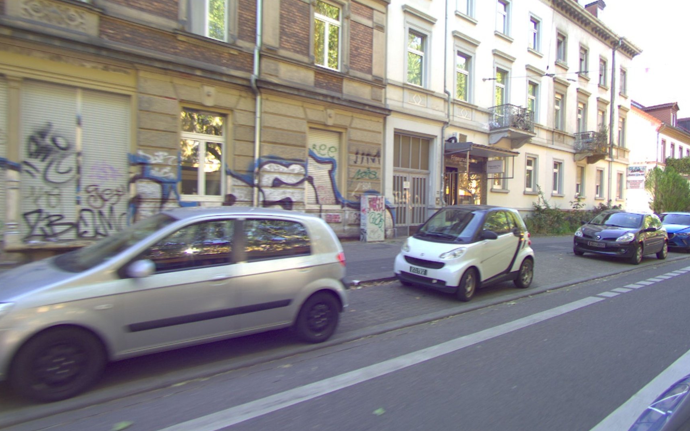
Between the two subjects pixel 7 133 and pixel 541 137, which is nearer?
pixel 7 133

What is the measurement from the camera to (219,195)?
10660 mm

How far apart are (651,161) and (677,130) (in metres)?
5.20

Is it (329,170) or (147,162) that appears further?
(329,170)

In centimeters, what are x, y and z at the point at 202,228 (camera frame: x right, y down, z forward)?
(-181, 16, 508)

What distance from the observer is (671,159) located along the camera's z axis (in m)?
33.8

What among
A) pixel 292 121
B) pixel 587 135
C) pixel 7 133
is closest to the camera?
pixel 7 133

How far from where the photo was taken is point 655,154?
32.5 metres

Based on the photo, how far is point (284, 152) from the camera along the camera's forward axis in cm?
1121

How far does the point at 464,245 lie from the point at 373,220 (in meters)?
6.17

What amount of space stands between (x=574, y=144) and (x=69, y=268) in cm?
2528

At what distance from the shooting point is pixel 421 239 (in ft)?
24.0

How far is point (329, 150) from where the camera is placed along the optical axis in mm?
12550

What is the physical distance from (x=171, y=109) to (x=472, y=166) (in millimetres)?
12207

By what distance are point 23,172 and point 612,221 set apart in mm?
16474

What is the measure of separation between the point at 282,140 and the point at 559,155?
17.2 meters

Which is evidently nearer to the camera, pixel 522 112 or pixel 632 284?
pixel 632 284

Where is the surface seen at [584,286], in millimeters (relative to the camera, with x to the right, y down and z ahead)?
(4815, 1367, 8134)

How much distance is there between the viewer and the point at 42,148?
821cm

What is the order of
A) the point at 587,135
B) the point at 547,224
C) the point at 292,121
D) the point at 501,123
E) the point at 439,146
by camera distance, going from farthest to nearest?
the point at 587,135, the point at 547,224, the point at 501,123, the point at 439,146, the point at 292,121

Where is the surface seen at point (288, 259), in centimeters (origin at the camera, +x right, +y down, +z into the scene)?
(-61, 45, 434)

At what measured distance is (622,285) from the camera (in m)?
8.22

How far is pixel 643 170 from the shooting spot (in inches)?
1085
